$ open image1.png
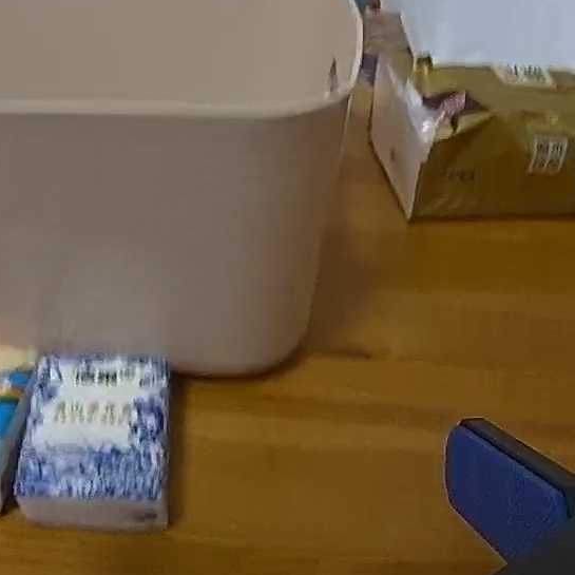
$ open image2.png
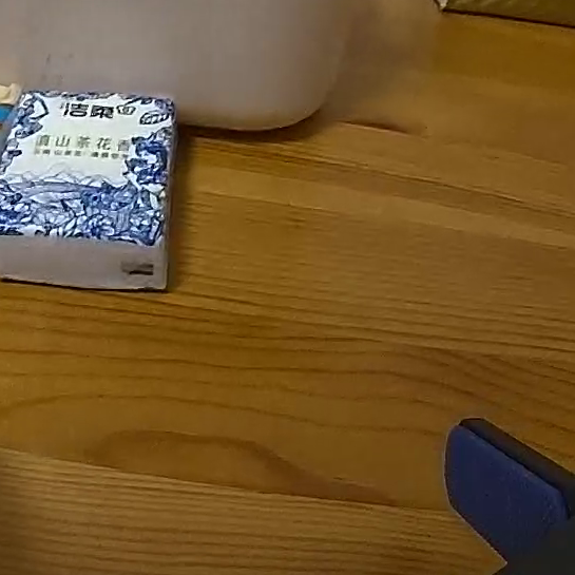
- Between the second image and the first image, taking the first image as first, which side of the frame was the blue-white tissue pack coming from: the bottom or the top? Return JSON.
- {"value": "the bottom"}
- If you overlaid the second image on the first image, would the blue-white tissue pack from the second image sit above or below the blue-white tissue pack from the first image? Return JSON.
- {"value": "above"}
